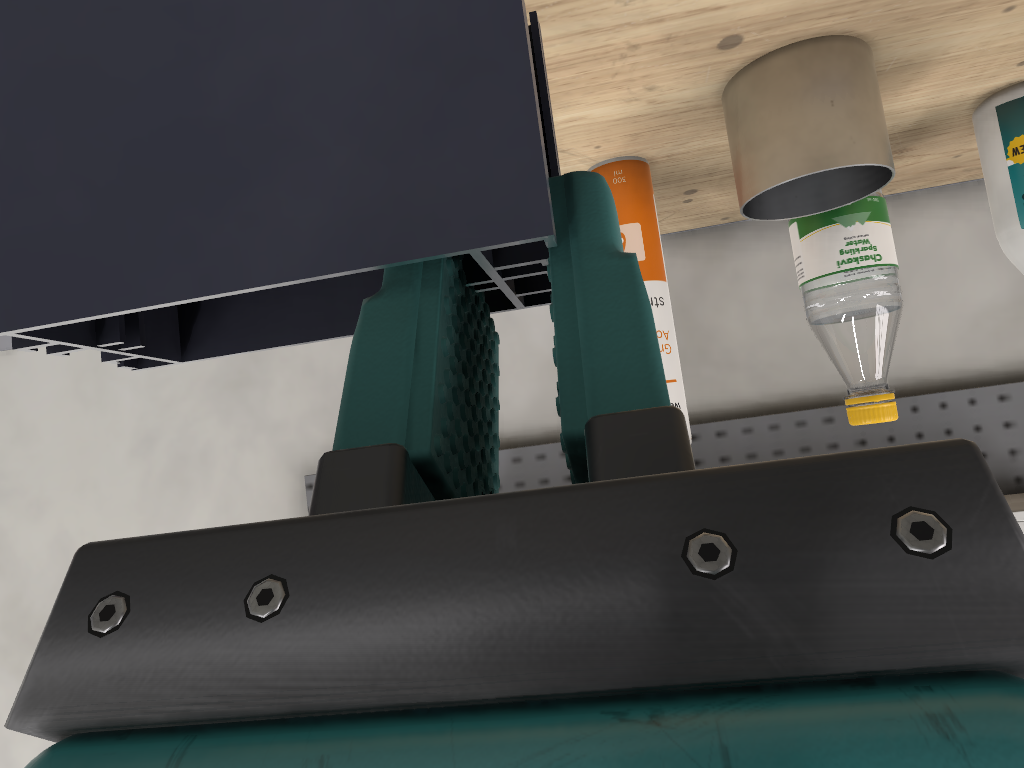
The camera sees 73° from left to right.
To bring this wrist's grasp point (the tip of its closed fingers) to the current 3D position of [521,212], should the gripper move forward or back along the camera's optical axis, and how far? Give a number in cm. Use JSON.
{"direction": "back", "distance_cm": 3.3}

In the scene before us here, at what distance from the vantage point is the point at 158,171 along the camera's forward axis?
0.107 m

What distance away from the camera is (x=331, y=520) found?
0.238ft

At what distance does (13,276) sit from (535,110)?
0.087 m

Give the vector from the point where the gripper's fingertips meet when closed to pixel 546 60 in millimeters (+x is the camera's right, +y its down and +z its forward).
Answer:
(17, -151, 237)

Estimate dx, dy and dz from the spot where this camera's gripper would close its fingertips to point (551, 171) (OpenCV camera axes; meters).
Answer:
(0.007, -0.021, 0.008)

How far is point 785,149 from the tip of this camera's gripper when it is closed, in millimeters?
312

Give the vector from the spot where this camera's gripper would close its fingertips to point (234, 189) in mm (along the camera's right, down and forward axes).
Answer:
(-44, -8, -25)

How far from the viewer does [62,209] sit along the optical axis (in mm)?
110

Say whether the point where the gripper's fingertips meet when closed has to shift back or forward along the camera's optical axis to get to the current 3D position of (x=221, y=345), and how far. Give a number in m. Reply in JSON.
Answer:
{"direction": "forward", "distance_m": 0.023}

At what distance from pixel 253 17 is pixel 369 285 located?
2.17 inches

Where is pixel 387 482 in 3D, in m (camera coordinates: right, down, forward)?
(-0.015, 0.012, 0.080)

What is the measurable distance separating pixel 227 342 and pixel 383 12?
0.264 ft

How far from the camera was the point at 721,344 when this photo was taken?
701 millimetres

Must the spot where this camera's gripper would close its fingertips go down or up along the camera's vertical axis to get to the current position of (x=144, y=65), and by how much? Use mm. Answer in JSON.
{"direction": "up", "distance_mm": 29}

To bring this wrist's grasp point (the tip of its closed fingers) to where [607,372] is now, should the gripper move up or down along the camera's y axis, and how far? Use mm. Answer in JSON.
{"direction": "down", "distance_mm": 20}

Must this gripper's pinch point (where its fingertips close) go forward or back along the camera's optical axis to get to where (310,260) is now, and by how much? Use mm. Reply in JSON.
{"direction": "back", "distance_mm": 28}

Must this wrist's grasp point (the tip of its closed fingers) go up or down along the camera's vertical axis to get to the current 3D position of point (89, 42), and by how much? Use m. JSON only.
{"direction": "up", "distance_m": 0.034}

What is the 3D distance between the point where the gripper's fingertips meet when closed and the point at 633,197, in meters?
0.398

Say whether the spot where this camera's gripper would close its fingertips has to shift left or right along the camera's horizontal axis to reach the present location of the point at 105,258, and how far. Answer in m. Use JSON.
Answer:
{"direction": "left", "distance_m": 0.065}
